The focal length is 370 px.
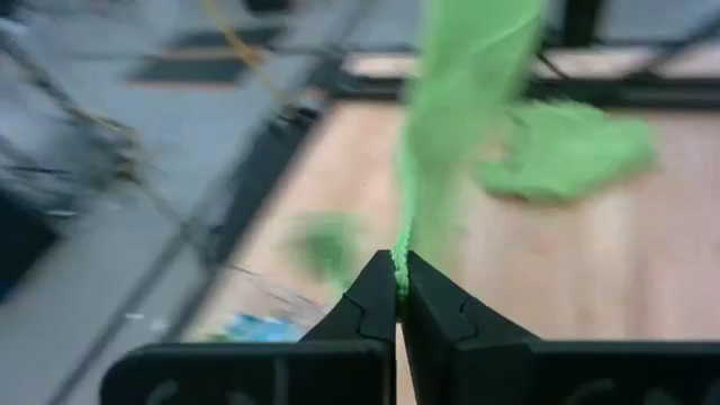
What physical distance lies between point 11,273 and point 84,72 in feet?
8.472

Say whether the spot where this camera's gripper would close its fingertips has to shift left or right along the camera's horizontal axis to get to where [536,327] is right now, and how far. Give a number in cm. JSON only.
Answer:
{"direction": "right", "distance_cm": 18.8}

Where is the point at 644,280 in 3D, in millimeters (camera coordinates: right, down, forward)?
(327, 87, 419)

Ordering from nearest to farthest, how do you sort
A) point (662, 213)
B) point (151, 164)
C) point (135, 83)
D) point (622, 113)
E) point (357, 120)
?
point (662, 213)
point (622, 113)
point (357, 120)
point (151, 164)
point (135, 83)

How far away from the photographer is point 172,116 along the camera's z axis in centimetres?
271.6

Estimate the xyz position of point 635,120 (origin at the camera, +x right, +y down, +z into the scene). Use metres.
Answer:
(0.398, -0.124, 0.527)

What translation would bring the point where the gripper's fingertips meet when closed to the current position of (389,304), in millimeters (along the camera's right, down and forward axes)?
(-5, 0, -38)

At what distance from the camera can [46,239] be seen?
81.10 inches

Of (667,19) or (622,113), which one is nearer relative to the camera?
(622,113)

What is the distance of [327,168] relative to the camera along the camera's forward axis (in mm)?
671

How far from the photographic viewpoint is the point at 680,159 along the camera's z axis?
509mm

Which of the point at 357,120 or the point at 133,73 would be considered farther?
the point at 133,73

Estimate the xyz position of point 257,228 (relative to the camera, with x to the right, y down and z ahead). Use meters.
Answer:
(-0.180, 0.039, 0.618)

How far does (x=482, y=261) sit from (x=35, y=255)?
252.2 centimetres

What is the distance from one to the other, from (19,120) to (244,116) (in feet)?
6.322

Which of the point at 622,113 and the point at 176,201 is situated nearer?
the point at 622,113

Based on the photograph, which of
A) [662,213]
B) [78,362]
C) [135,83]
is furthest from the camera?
[135,83]

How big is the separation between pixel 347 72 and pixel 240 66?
2488 millimetres

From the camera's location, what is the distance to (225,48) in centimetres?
328.3

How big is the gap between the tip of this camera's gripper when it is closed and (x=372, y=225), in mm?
454

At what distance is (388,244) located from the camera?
535mm

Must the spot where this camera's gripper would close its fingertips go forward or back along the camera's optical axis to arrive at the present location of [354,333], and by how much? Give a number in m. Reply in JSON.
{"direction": "back", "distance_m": 0.049}

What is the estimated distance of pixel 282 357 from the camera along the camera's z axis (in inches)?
1.37

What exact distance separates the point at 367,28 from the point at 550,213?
8.453ft

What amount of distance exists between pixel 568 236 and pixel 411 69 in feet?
1.616

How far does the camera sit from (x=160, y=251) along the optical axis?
6.227 feet

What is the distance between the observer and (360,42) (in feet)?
8.475
